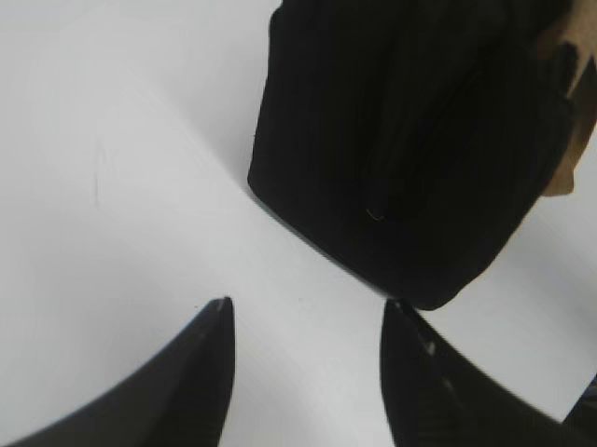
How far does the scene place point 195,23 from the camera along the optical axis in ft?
1.200

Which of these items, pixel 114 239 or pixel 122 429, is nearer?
pixel 122 429

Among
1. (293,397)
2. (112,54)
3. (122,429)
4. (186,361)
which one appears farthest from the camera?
(112,54)

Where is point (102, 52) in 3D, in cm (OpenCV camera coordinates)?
(-15.2, -12.0, 35.2)

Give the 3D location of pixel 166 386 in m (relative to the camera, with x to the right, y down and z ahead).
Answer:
(-0.023, 0.030, 0.077)

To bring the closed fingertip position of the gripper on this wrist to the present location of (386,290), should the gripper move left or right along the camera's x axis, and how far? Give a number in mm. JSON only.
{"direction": "right", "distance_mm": 51}

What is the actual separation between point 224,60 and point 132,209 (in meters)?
0.135

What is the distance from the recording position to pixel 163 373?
8.1 cm

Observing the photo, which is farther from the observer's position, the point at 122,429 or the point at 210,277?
the point at 210,277

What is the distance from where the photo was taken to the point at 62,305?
285 mm

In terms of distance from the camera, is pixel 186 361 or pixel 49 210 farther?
pixel 49 210

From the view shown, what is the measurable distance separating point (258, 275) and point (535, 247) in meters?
0.186

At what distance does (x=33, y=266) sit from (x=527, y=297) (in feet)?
1.036

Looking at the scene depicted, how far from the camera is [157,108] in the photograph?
336mm

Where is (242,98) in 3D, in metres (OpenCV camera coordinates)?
(-0.044, -0.084, 0.344)

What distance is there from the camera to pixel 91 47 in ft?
1.160

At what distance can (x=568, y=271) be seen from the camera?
0.304 metres

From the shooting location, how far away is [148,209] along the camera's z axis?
0.309 metres

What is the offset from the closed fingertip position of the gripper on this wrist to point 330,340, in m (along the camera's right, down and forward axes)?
(0.016, 0.048, 0.163)

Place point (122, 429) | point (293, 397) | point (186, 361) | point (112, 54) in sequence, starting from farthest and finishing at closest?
point (112, 54) → point (293, 397) → point (186, 361) → point (122, 429)

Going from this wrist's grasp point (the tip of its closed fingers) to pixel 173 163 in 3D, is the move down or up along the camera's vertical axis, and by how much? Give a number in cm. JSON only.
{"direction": "up", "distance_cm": 6.5}

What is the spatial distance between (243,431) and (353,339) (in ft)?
0.270

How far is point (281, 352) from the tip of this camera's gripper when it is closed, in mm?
169

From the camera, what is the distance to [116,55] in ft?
1.153

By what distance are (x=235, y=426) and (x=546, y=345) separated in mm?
195

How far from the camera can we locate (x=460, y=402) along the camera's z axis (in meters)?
0.074

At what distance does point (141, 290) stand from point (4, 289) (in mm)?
84
